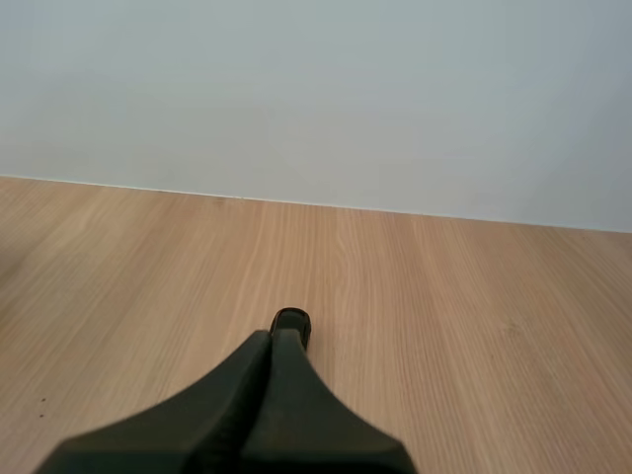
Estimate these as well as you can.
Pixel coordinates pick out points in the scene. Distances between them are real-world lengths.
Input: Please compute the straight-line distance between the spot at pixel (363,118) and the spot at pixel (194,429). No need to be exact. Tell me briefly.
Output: Roughly 36 cm in a straight line.
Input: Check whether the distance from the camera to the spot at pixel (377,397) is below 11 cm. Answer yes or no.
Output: no
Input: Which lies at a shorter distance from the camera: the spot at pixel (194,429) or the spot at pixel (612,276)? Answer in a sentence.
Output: The spot at pixel (194,429) is the nearer one.
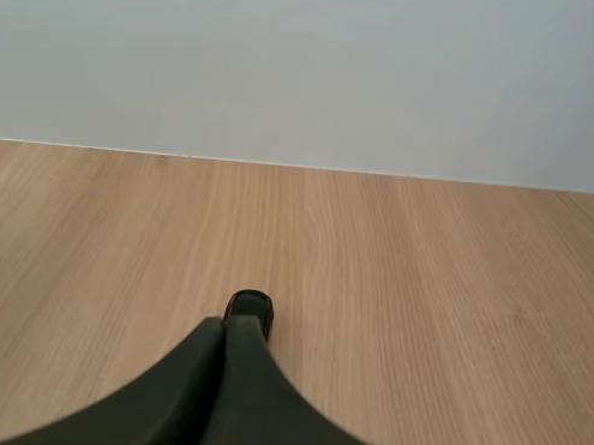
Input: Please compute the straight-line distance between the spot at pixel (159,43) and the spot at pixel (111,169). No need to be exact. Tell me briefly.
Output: Roughly 12 cm in a straight line.
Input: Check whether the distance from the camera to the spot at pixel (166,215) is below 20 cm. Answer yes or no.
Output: no
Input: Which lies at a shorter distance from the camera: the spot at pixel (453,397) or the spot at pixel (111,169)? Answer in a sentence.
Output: The spot at pixel (453,397) is the nearer one.
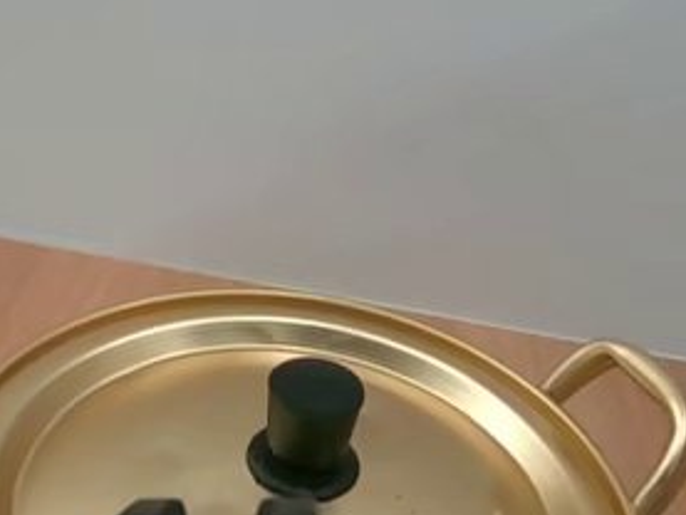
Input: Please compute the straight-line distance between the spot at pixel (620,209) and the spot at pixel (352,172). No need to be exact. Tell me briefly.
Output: Roughly 12 cm in a straight line.
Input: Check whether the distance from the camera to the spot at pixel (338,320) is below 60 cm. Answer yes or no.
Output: yes
